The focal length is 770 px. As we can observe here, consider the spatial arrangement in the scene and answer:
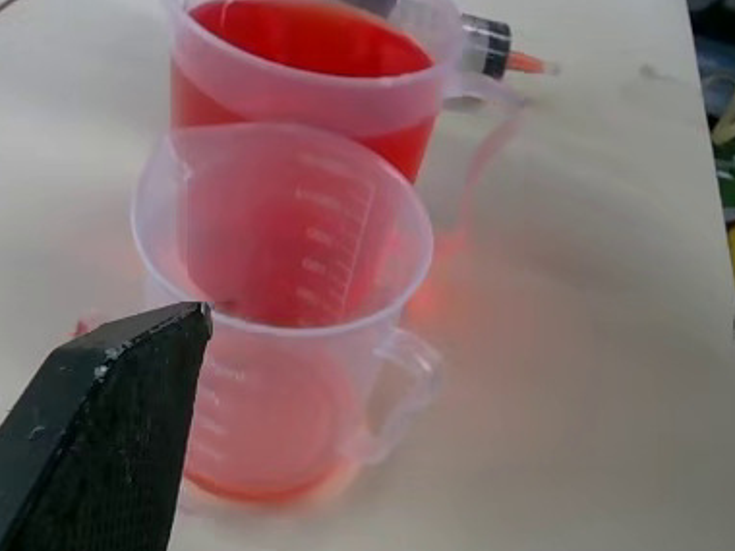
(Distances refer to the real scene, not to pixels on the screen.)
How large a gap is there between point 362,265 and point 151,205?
6.7cm

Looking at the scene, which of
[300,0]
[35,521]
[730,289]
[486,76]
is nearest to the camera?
[35,521]

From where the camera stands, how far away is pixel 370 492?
0.776ft

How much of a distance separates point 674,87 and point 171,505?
465mm

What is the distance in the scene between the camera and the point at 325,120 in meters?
0.215

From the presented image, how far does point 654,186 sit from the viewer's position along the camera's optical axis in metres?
0.391

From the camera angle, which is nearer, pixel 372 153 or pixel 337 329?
pixel 337 329

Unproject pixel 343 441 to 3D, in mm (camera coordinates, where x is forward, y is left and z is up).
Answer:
(231, 7, -50)

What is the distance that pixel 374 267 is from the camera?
22.9 cm

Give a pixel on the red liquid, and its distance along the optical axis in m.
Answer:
[302,33], 0.270 m

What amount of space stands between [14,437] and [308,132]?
158 millimetres

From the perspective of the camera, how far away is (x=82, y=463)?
66 millimetres

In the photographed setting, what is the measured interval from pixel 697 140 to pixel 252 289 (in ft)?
1.015

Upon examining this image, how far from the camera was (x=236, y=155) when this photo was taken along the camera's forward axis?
214 mm

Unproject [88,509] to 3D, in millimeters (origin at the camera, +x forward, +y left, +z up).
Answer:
(67, 24, -20)

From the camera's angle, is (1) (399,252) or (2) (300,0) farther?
(2) (300,0)

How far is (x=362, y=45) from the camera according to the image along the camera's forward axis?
0.265 metres

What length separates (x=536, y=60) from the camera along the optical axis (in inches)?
17.54
